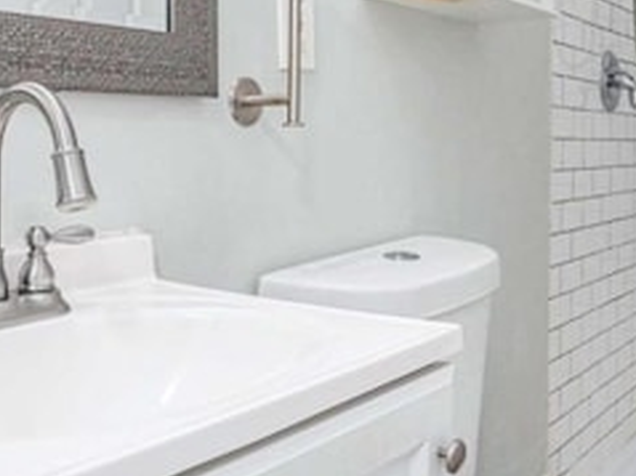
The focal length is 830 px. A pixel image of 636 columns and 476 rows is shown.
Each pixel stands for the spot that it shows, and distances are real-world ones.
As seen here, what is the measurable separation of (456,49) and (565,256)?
2.38 ft

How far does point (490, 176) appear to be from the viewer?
5.77 feet

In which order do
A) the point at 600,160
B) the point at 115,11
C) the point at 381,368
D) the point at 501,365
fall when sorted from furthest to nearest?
the point at 600,160
the point at 501,365
the point at 115,11
the point at 381,368

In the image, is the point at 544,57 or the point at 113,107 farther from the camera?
the point at 544,57

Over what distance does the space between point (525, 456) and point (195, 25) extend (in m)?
1.30

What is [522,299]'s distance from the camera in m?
1.89

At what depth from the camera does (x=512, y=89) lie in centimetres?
183

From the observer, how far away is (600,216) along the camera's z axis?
232 centimetres

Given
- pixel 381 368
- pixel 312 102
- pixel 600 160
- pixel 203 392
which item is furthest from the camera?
pixel 600 160

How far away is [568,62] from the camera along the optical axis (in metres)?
2.09

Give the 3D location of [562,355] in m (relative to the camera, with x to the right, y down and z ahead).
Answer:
(0.61, 0.28, 2.09)

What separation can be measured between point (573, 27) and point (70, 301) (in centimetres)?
162

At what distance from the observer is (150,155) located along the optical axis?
105 centimetres

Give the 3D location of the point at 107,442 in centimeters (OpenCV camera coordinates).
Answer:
(-13, 12, 52)

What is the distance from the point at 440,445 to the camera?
2.67 ft

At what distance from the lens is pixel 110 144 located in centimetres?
100

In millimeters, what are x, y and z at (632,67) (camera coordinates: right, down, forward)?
(961, -523, 2490)

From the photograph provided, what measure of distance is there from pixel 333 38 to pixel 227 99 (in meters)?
0.26

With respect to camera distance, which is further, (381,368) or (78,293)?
(78,293)

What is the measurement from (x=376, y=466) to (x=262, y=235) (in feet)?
1.78

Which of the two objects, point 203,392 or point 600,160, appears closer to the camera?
point 203,392

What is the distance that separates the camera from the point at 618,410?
8.14 feet

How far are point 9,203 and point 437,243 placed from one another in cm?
75
